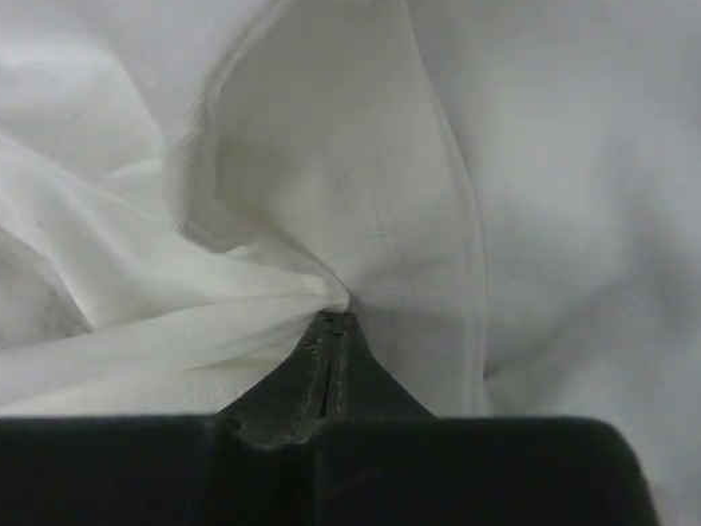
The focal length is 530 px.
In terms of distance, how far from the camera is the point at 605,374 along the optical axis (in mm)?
135

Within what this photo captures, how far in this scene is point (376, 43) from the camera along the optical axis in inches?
4.78

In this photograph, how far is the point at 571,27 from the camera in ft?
0.368

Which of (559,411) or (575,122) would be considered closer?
(575,122)

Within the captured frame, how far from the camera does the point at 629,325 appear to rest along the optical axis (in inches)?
5.08

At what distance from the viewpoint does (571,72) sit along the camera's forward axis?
11.6 centimetres

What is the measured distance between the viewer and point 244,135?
0.130 m

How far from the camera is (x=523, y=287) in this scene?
0.441 ft

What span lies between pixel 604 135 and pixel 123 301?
14.5 centimetres

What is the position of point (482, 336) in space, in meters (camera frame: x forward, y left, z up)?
(0.143, -0.036, -0.020)

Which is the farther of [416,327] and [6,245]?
[6,245]

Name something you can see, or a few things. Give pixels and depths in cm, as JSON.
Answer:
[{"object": "shirt", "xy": [569, 133], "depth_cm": 12.0}]

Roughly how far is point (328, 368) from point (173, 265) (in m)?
0.079

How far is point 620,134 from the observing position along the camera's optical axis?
0.382 ft

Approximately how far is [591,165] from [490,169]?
0.023 meters

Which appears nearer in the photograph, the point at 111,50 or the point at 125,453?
the point at 125,453

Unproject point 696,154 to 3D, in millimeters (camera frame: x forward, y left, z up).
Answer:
(112, -75, 24)

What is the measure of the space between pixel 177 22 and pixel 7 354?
5.24 inches
